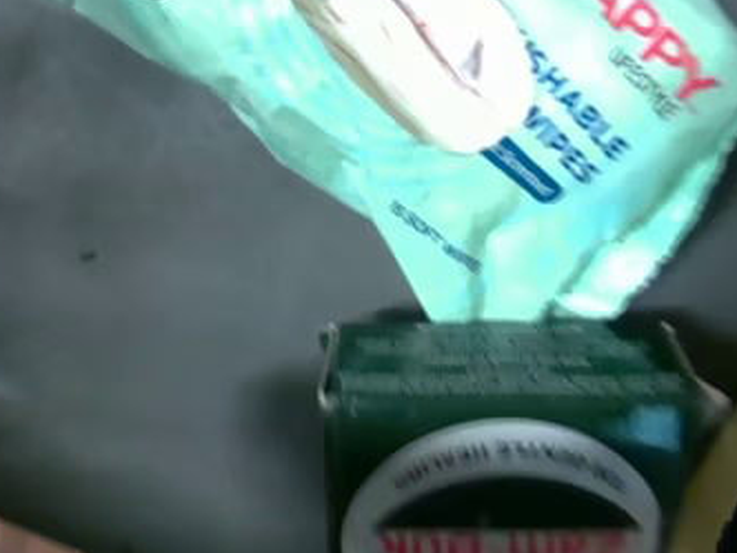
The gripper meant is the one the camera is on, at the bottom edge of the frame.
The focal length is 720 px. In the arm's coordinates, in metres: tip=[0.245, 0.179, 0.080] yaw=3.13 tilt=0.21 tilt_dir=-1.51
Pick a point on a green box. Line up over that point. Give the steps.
Green box: at (505, 485)
Spot straight below the gripper: (362, 461)
Error right in the picture ≈ 0.024 m
Error up in the picture ≈ -0.005 m
Picture right, in the arm's axes = (cos(yaw), sin(yaw)) = (cos(3.13), sin(3.13)) = (-1.000, 0.012)
Picture up, in the arm's axes = (-sin(yaw), cos(yaw)) = (-0.012, -1.000)
Move = error right · picture right + error up · picture up = 0.024 · (-1.000, 0.012) + (-0.005) · (-0.012, -1.000) = (-0.024, 0.005) m
Target = tip + move = (0.245, 0.179) + (-0.024, 0.005) = (0.221, 0.184) m
Length of the move = √((-0.024)² + 0.005²) = 0.025 m
Lined up to begin with (within 0.02 m)? 0.025 ≥ 0.02, so no
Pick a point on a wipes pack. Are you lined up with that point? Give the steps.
Wipes pack: at (405, 38)
Spot straight below the gripper: (362, 461)
Error right in the picture ≈ 0.006 m
Error up in the picture ≈ 0.066 m
Picture right, in the arm's axes = (cos(yaw), sin(yaw)) = (cos(3.13), sin(3.13)) = (-1.000, 0.012)
Picture up, in the arm's axes = (-sin(yaw), cos(yaw)) = (-0.012, -1.000)
Move = error right · picture right + error up · picture up = 0.006 · (-1.000, 0.012) + 0.066 · (-0.012, -1.000) = (-0.007, -0.066) m
Target = tip + move = (0.245, 0.179) + (-0.007, -0.066) = (0.238, 0.113) m
Length of the move = √((-0.007)² + (-0.066)²) = 0.066 m
Lined up (within 0.02 m)? 0.066 ≥ 0.02, so no
